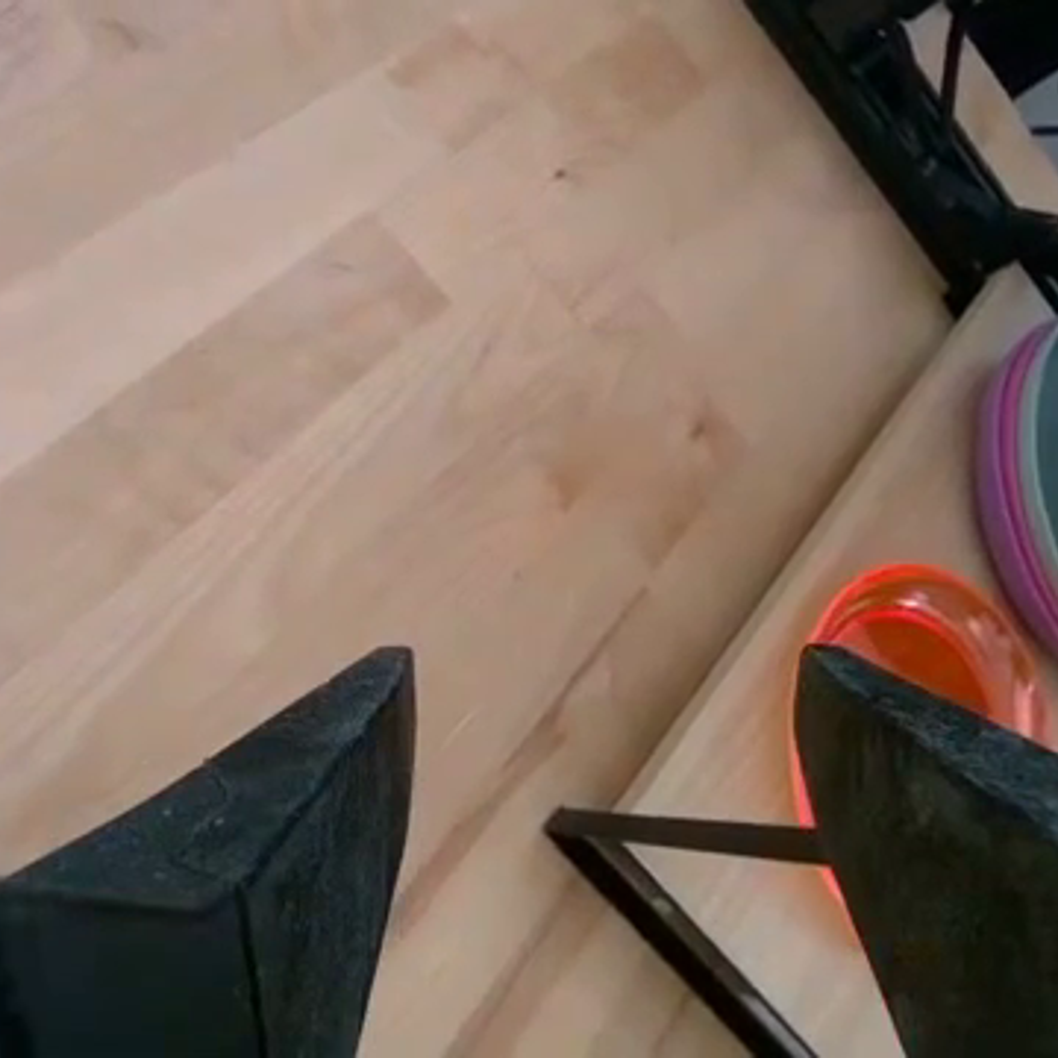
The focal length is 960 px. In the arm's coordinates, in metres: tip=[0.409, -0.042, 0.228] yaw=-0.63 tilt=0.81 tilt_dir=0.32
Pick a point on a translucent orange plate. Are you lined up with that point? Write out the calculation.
Translucent orange plate: at (906, 615)
Going straight down, the gripper lands at: (179, 776)
Gap right in the image ≈ 0.277 m
Gap up in the image ≈ 0.067 m
Image right, in the arm's axes = (cos(yaw), sin(yaw)) = (cos(-0.63), sin(-0.63)) = (0.808, -0.589)
Image up, in the arm's axes = (-sin(yaw), cos(yaw)) = (0.589, 0.808)
Move = gap right * image right + gap up * image up = 0.277 * (0.808, -0.589) + 0.067 * (0.589, 0.808) = (0.263, -0.109) m
Goal = tip + move = (0.409, -0.042) + (0.263, -0.109) = (0.672, -0.151) m
Length of the move = sqrt(0.263^2 + (-0.109)^2) = 0.285 m
Lined up (within 0.02 m)? 0.285 >= 0.02, so no
